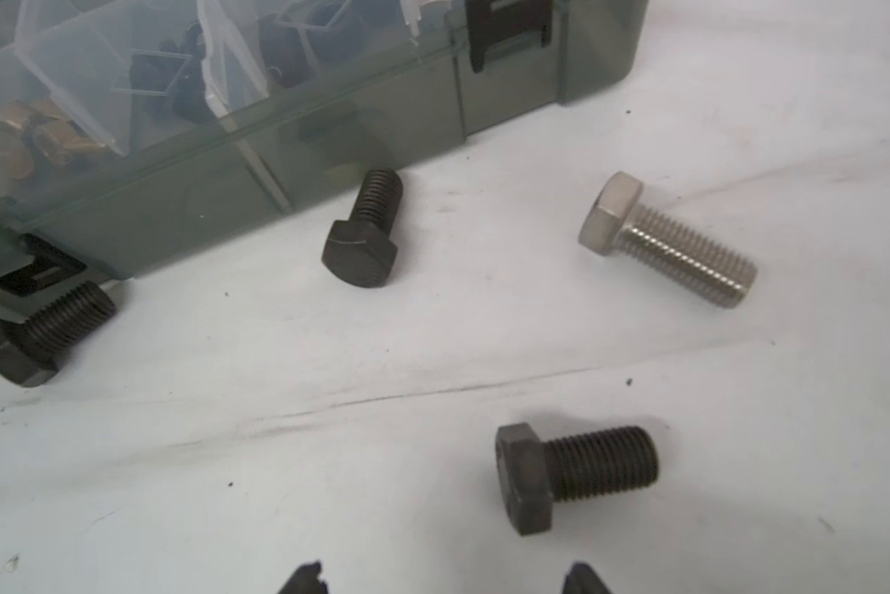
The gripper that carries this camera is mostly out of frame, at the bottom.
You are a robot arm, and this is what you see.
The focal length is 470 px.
Query: How far does the TCP still need to travel forward to reach the level of the organizer box near (605, 30)?
Result: 12.2 cm.
Query: can u tell if the organizer box near (605, 30) is left or right of gripper
Result: Right.
